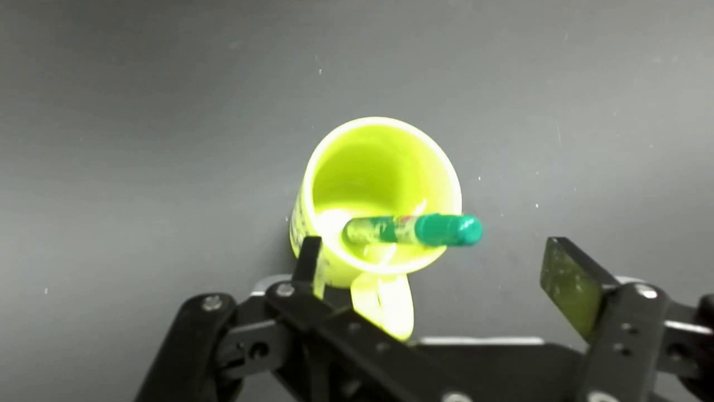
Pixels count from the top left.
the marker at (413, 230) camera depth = 19.5 centimetres
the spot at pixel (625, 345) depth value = 8.7 centimetres
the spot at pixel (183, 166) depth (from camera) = 28.1 centimetres
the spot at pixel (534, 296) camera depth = 32.0 centimetres
